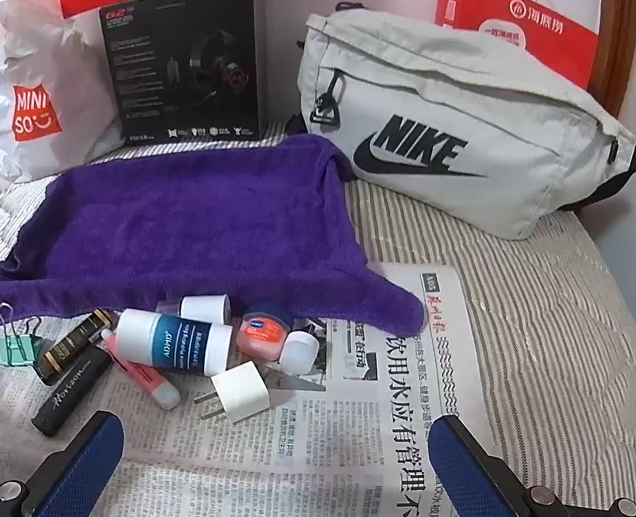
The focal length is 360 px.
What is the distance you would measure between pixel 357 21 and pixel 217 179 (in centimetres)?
24.6

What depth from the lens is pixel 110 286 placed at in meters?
0.24

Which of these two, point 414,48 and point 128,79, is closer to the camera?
point 414,48

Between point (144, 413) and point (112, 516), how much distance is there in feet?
0.25

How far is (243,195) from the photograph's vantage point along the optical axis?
0.38 meters

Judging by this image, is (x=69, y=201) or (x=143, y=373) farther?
(x=69, y=201)

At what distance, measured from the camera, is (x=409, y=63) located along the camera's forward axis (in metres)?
0.34

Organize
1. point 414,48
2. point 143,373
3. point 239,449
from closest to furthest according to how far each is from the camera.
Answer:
point 239,449
point 143,373
point 414,48

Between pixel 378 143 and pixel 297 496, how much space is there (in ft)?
1.10

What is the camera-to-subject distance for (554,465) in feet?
0.61

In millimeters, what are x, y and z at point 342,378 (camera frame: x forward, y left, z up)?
(235, -18, -81)

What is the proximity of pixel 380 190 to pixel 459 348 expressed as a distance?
218mm

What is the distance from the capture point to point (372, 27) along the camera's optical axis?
0.34 meters

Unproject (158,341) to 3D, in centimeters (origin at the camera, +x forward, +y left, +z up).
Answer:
(20.2, 9.8, -4.9)

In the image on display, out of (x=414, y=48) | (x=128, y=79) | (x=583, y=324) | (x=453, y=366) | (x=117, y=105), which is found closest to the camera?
(x=453, y=366)

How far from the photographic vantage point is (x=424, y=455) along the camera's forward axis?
194 mm

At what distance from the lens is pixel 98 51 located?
0.39 m

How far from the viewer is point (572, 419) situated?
8.45 inches

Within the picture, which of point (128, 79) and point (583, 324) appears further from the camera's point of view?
point (128, 79)

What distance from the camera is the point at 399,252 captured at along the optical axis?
0.33 metres

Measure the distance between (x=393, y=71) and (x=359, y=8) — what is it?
11.5 centimetres

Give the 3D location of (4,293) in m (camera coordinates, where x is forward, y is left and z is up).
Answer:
(0.228, 0.277, -0.020)

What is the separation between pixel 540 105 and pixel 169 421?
42.2cm
